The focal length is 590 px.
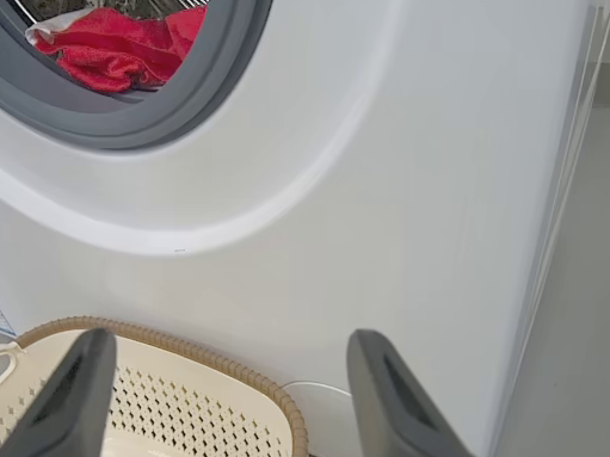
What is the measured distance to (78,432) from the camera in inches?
3.09

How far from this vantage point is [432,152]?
0.994ft

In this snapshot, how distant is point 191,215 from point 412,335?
0.583ft

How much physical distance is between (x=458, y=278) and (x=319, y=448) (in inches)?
9.74

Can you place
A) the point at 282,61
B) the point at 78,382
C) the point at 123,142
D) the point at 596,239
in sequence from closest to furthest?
the point at 78,382 → the point at 282,61 → the point at 123,142 → the point at 596,239

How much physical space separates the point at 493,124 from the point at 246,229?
0.168 m

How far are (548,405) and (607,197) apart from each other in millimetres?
393

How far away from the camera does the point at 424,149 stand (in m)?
0.304

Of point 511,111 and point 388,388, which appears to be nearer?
point 388,388

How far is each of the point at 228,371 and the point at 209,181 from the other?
6.29 inches

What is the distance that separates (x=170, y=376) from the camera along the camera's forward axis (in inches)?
19.86

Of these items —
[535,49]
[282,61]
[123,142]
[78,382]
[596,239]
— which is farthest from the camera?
[596,239]

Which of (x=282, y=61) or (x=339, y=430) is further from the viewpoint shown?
(x=339, y=430)

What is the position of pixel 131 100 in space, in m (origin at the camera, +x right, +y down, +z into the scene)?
(-0.141, -0.104, 0.477)

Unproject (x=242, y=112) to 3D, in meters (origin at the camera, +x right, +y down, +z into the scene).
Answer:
(-0.038, -0.069, 0.363)

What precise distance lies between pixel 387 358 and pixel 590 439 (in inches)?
21.65

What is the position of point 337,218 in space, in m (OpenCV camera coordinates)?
(0.018, -0.004, 0.350)

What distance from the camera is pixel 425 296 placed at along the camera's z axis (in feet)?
1.165

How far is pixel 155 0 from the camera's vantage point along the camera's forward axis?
70.9 centimetres

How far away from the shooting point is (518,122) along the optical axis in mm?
279

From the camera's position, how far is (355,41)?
305 millimetres

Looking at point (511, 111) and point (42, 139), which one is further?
point (42, 139)

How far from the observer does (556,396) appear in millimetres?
599
